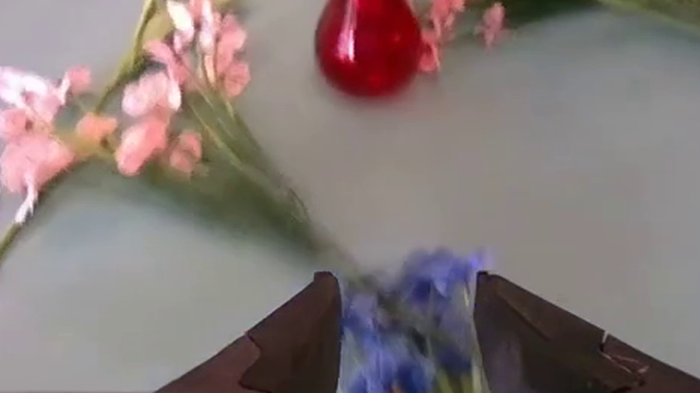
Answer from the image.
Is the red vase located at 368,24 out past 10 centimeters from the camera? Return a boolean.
true
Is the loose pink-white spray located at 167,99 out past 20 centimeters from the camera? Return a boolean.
true
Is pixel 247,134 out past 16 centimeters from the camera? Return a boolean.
true
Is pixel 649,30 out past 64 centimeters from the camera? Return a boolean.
false
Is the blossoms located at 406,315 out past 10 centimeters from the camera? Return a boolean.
true
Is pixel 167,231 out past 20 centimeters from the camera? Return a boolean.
true
